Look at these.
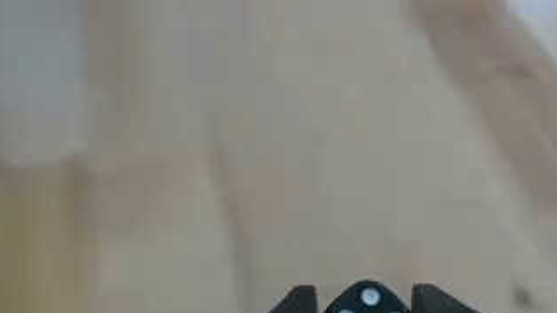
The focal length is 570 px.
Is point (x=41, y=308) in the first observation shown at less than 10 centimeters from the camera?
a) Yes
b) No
b) No
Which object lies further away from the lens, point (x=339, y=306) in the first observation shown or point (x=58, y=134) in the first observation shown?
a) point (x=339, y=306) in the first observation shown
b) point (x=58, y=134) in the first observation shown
b) point (x=58, y=134) in the first observation shown
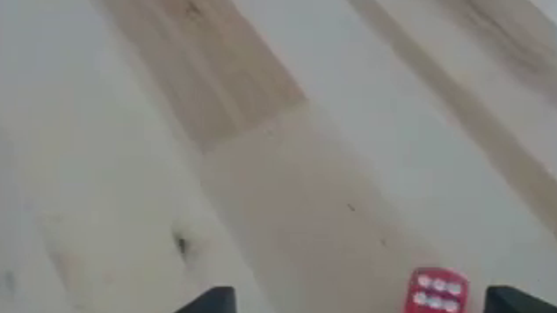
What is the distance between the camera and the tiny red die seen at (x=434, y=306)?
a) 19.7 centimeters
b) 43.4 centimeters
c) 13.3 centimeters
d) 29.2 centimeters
c) 13.3 centimeters
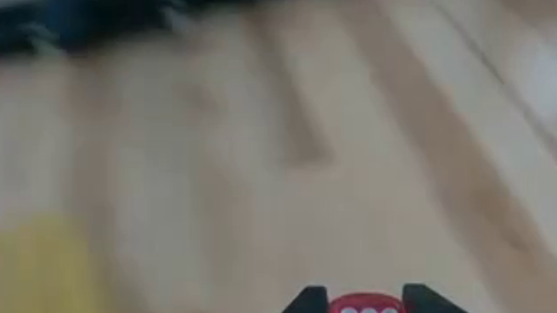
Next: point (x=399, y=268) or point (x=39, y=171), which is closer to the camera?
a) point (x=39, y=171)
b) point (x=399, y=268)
b) point (x=399, y=268)
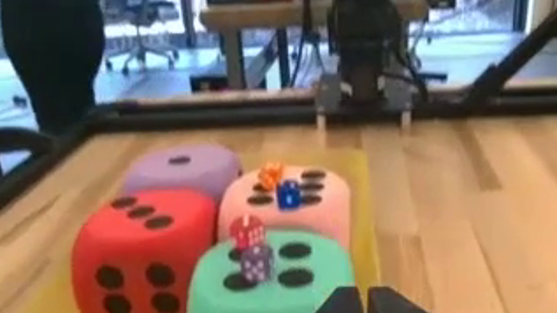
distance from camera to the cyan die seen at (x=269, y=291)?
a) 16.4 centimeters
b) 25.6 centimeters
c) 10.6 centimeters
b) 25.6 centimeters
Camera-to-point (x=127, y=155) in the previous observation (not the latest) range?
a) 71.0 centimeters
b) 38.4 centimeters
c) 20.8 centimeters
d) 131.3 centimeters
b) 38.4 centimeters
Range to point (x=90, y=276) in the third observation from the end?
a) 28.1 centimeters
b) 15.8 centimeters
b) 15.8 centimeters
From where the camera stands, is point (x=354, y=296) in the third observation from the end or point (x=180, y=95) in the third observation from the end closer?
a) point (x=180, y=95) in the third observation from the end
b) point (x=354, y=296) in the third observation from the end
b) point (x=354, y=296) in the third observation from the end
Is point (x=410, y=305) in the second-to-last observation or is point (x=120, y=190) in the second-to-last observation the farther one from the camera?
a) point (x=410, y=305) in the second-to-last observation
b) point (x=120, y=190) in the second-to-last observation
b) point (x=120, y=190) in the second-to-last observation
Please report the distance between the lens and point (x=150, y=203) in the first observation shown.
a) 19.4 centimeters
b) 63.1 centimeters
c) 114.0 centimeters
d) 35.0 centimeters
a) 19.4 centimeters
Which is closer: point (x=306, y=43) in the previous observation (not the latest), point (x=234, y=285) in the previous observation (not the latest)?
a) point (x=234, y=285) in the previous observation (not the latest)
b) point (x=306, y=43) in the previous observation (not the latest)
a) point (x=234, y=285) in the previous observation (not the latest)
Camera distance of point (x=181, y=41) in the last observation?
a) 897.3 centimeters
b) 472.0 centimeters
b) 472.0 centimeters
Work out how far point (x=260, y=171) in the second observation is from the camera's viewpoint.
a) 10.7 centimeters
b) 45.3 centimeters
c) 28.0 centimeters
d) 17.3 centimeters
d) 17.3 centimeters
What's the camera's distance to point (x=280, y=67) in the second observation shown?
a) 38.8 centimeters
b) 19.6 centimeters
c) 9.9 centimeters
b) 19.6 centimeters
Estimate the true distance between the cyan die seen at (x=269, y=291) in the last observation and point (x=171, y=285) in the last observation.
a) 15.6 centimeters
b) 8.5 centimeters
b) 8.5 centimeters
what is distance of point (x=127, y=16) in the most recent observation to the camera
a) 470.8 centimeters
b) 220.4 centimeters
a) 470.8 centimeters
